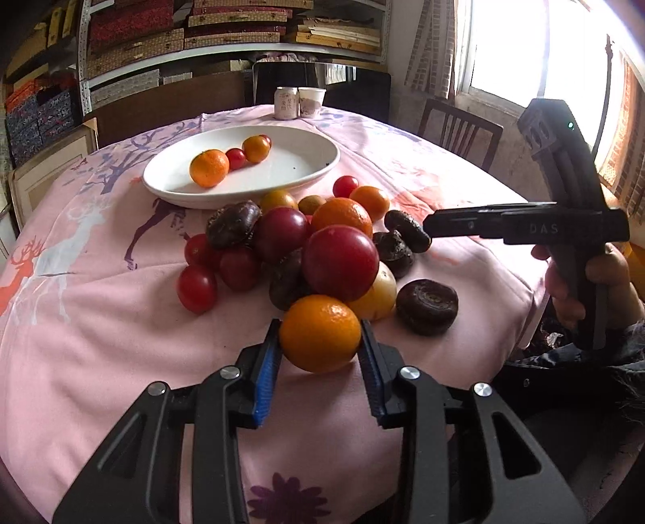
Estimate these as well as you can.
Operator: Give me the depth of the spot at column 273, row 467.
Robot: 8.2 centimetres
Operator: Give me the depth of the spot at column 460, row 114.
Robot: 75.2 centimetres
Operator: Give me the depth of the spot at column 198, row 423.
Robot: 5.1 centimetres
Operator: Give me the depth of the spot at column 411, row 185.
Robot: 31.5 centimetres
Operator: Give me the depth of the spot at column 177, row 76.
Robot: 85.0 centimetres
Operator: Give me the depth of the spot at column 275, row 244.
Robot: 15.1 centimetres
